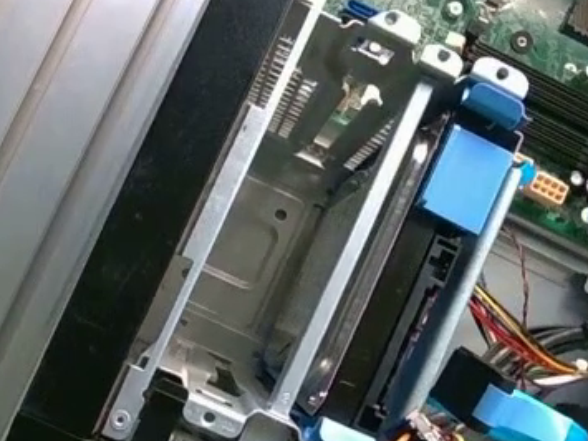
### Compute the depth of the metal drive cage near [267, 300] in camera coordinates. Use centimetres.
34.1 cm

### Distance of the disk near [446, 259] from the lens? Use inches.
7.8 in

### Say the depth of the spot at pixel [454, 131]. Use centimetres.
19.6 cm

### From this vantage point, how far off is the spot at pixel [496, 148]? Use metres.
0.199 m

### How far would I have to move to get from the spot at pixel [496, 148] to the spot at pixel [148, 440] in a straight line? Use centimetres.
12.9 cm

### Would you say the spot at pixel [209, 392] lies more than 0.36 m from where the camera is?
Nope

